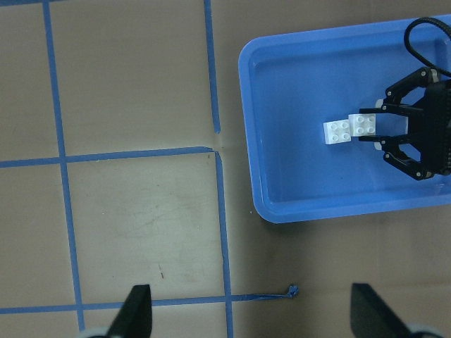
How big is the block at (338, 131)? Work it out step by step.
True size ≈ 3.7 cm
Opposite edges: (324, 133), (349, 130)
Size in pixels = √((349 - 324)² + (133 - 130)²) = 25 px
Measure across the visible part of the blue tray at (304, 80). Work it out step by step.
True size ≈ 26.3 cm
Opposite edges: (333, 29), (355, 214)
Size in pixels = √((355 - 333)² + (214 - 29)²) = 186 px
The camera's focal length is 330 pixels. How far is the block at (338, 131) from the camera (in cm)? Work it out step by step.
Distance from the camera = focal length · true size / size in pixels = 330 · 3.7 / 25 = 48.8 cm
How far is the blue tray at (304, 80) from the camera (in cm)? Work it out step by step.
Distance from the camera = focal length · true size / size in pixels = 330 · 26.3 / 186 = 46.7 cm
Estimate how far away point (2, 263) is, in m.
0.522
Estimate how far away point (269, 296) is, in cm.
51.9
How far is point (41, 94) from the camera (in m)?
0.498
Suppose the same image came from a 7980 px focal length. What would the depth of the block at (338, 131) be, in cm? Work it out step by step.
Distance from the camera = focal length · true size / size in pixels = 7980 · 3.7 / 25 = 1181.0 cm
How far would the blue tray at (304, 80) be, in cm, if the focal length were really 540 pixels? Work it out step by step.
Distance from the camera = focal length · true size / size in pixels = 540 · 26.3 / 186 = 76.4 cm
